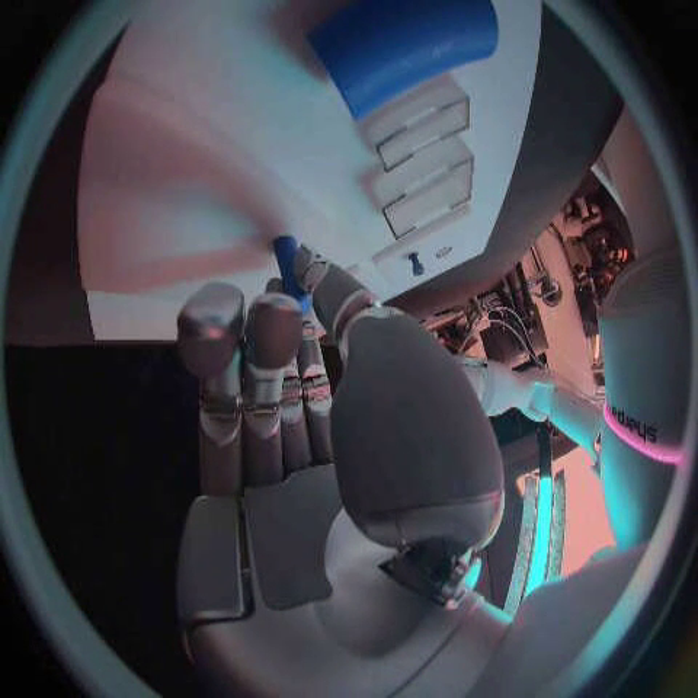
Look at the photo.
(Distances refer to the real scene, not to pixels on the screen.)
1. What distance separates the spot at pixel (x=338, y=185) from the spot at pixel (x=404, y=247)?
About 10.6 centimeters.
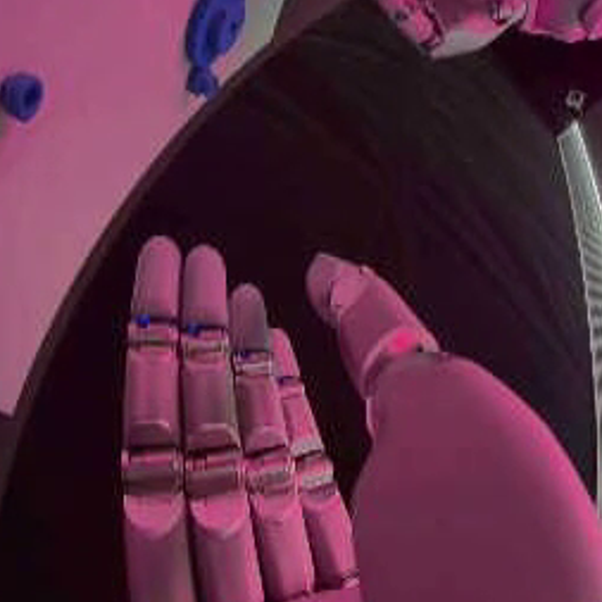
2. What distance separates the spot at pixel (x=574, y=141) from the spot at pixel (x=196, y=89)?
About 321.0 centimeters.
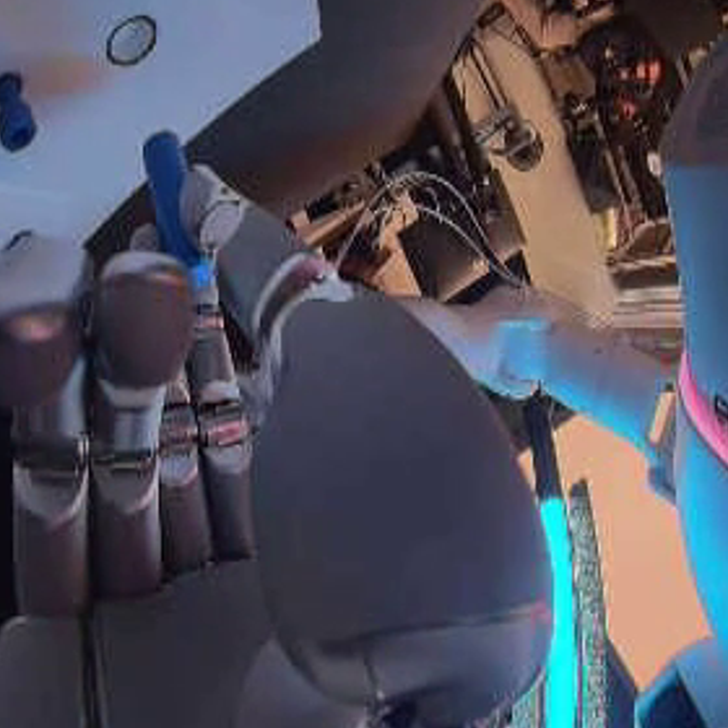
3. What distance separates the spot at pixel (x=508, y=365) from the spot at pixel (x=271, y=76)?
About 44.1 centimeters.
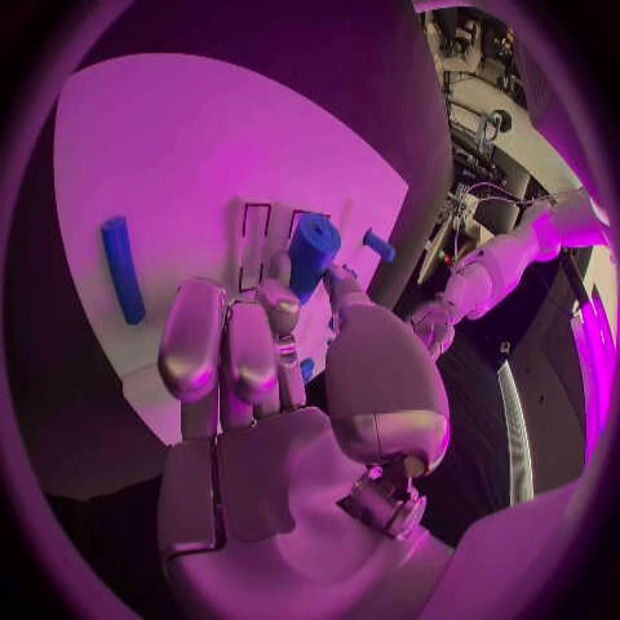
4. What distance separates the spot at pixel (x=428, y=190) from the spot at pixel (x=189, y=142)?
About 46.5 centimeters.
